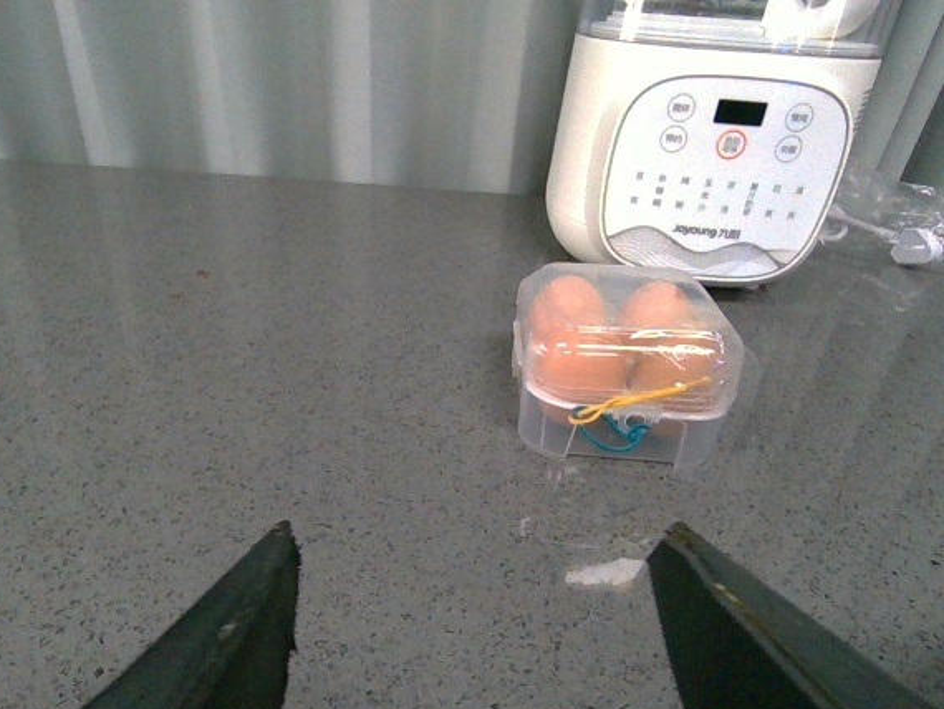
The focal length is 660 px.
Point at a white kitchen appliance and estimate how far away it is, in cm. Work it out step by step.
Pixel: (706, 125)
Opposite edges: (564, 99), (848, 149)
Size in pixels = sqrt((848 - 564)^2 + (149 - 99)^2) = 288 px
Physical size: about 19.7 cm
Depth = focal length * physical size / size in pixels = 660 * 19.7 / 288 = 45.1 cm
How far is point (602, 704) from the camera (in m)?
0.213
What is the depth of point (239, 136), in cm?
73.7
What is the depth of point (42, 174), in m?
0.735
